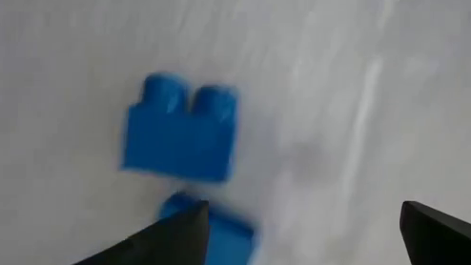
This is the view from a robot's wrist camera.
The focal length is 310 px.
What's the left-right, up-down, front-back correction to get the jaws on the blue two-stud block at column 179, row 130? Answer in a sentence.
The blue two-stud block at column 179, row 130 is 6.7 cm to the left, 1.4 cm up and 8.1 cm forward.
